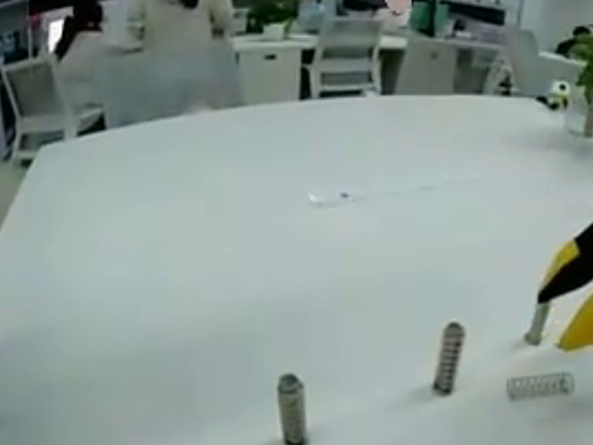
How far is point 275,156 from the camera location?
796mm

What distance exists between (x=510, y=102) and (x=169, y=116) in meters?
1.014

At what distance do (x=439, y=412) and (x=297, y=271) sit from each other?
0.216 m

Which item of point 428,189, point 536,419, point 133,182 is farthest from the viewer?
point 133,182

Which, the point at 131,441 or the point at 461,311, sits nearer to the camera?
the point at 131,441

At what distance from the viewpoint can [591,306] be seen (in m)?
0.230

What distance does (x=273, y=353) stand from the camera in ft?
1.186

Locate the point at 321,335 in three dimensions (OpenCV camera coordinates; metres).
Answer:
(0.019, 0.092, 0.378)

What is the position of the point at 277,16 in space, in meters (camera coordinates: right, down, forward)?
(-0.240, -1.617, 3.483)

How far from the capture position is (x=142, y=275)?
0.476m

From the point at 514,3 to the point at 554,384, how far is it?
6925mm

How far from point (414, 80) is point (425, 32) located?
3.712ft

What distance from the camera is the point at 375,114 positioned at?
107.5 cm

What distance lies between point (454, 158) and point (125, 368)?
64.0cm

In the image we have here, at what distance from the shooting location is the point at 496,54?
6.352 feet

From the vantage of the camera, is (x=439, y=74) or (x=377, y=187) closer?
(x=377, y=187)

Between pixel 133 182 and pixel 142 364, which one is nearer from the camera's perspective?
pixel 142 364

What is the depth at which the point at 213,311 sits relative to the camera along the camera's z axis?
416mm

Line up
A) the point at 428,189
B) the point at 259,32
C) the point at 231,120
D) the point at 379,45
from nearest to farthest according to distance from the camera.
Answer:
the point at 428,189
the point at 231,120
the point at 379,45
the point at 259,32

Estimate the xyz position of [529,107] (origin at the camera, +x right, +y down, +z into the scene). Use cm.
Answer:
(69.6, -38.2, 129.8)

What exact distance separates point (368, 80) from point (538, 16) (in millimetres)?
4826

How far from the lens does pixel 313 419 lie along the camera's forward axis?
298mm

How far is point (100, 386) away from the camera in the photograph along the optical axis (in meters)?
0.336
